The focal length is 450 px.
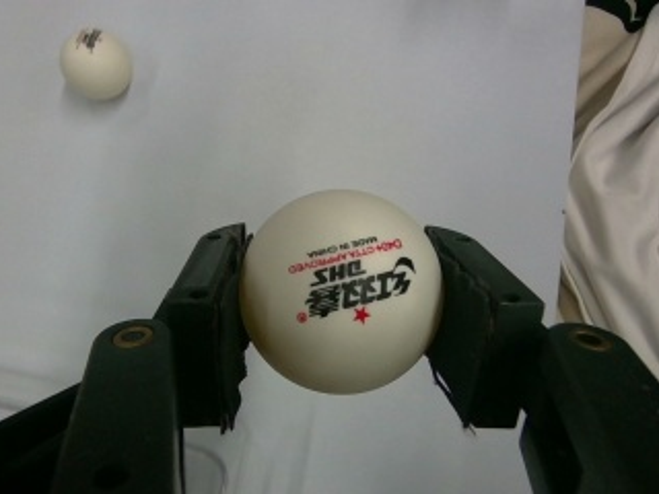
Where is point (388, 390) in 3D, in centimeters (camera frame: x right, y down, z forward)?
(3.3, 8.3, 26.1)

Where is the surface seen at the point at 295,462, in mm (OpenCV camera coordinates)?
(-20, 122, 251)

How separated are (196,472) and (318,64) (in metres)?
0.257

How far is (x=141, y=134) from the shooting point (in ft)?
0.896

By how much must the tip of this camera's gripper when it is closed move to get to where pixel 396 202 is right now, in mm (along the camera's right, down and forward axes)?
(40, -35, 164)

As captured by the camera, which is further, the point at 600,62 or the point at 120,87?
the point at 600,62

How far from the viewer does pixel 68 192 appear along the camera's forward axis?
26.4cm

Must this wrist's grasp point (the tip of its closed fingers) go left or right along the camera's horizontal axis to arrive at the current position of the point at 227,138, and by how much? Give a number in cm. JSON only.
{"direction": "left", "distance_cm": 6.4}

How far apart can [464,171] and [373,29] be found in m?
0.110

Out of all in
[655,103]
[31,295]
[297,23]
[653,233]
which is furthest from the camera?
[655,103]

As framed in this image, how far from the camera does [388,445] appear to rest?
25.6cm

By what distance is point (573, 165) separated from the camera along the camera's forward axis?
1.096 ft

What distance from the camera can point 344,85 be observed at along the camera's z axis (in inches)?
11.30

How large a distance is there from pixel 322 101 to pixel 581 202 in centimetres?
19.5

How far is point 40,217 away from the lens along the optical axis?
260mm

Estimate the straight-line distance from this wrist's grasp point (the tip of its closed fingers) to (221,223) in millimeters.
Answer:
170

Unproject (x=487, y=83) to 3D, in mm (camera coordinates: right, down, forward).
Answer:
(100, -105, 294)

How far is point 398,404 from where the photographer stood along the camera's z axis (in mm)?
260

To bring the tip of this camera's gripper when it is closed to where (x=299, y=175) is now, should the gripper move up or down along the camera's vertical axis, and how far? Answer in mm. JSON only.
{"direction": "up", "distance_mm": 51}

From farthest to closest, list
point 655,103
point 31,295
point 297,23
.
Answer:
point 655,103 → point 297,23 → point 31,295

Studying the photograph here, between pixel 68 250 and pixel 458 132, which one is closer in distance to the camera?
pixel 68 250

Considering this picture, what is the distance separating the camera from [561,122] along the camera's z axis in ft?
0.963

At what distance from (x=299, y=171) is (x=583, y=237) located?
0.203 meters

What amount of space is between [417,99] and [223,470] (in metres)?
0.251

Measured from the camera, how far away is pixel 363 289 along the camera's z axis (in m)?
0.066

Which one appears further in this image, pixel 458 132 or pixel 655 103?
pixel 655 103

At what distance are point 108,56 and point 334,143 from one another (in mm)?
141
